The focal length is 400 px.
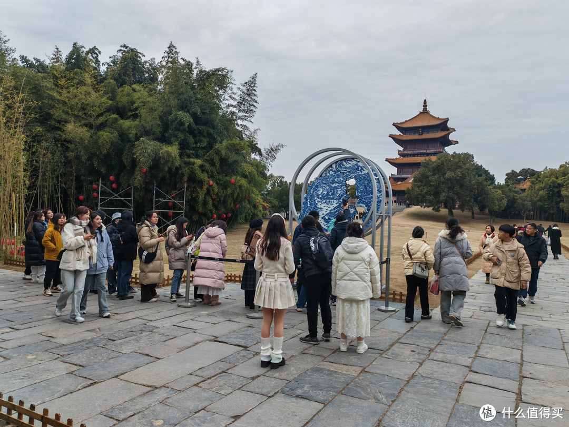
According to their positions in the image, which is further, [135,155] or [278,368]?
[135,155]

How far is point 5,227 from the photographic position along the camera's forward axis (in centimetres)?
952

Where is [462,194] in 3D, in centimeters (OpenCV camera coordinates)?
(1496, -162, 3391)

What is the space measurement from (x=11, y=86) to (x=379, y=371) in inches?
518

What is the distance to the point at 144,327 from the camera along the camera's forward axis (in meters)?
4.78

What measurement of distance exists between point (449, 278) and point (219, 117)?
14570mm

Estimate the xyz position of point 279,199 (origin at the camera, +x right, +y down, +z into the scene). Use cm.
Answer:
(-46, -128, 3703)

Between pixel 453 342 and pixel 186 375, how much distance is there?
9.82 feet

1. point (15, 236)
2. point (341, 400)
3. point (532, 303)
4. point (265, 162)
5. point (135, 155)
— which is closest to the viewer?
point (341, 400)

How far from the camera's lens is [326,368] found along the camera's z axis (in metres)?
3.65

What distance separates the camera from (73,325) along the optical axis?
4750mm

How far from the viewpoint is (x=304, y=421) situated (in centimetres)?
268

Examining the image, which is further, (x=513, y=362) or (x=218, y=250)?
(x=218, y=250)

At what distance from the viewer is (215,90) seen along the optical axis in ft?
57.2

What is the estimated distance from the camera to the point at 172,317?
5312mm

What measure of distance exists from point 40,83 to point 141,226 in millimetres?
12049

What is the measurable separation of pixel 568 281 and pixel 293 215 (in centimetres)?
760

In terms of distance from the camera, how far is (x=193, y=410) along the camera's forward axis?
2.79 metres

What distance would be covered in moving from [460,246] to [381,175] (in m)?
2.17

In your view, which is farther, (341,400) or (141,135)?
(141,135)

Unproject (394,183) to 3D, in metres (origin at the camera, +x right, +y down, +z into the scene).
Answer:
(11.96, -3.22, 43.66)

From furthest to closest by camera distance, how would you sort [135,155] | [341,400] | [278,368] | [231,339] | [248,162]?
[248,162]
[135,155]
[231,339]
[278,368]
[341,400]

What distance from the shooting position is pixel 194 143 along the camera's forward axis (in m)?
16.4
